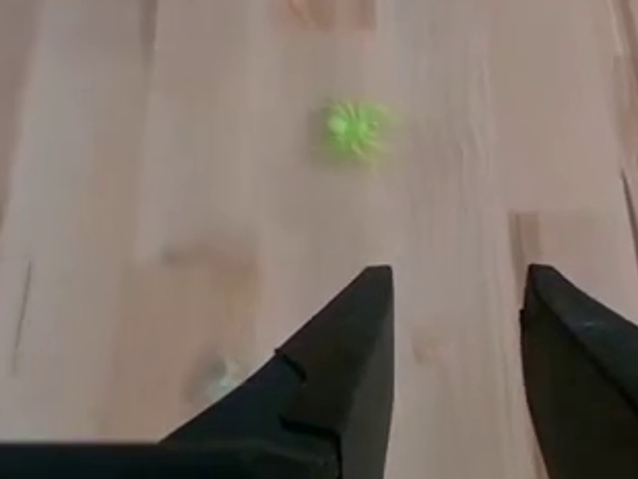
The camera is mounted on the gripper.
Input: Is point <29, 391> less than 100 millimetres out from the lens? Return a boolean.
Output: false
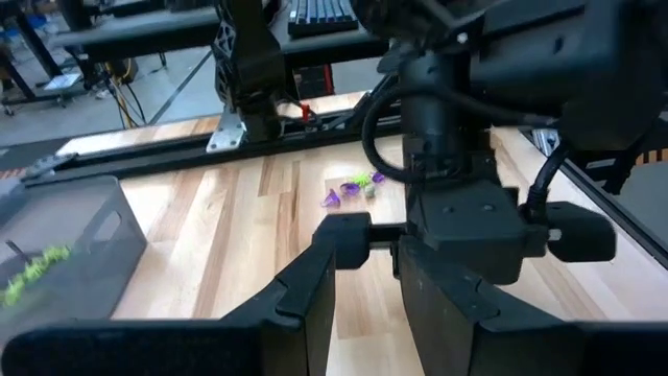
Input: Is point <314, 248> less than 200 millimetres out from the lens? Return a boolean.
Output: true
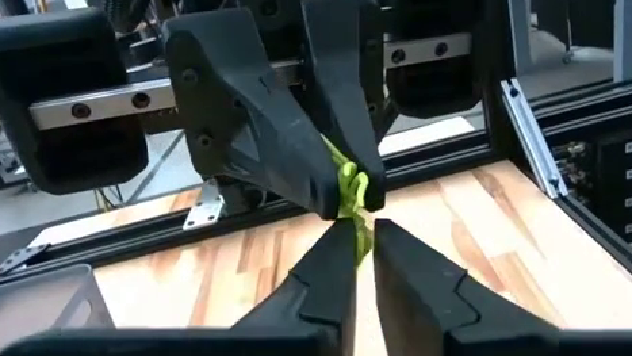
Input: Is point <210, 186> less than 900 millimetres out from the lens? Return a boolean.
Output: true
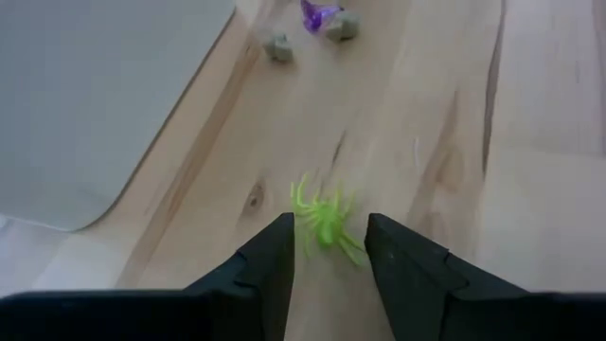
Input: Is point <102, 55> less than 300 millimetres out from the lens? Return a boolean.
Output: true
